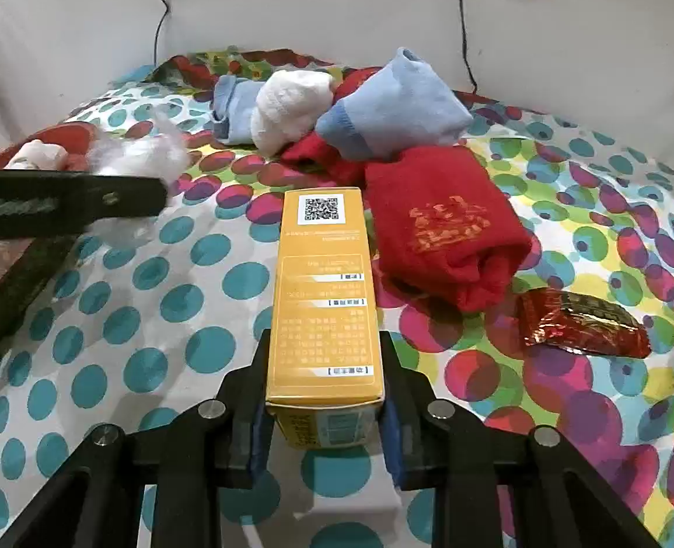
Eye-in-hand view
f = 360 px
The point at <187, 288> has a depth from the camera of 17.8 centimeters.
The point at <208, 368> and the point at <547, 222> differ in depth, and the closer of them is the point at <208, 368>.
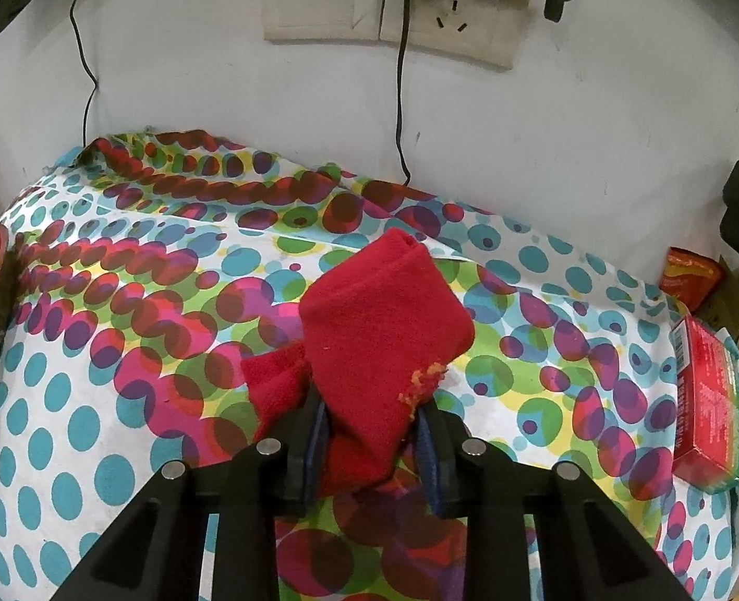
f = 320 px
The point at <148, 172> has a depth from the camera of 25.7 centimeters.
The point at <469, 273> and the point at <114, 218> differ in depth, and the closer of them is the point at <469, 273>.
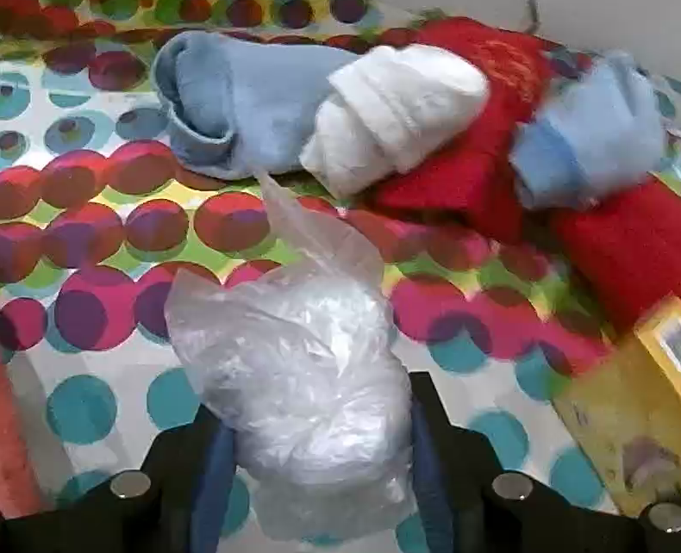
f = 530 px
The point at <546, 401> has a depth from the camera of 17.9 centimeters.
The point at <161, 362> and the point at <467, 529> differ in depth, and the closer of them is the point at <467, 529>.
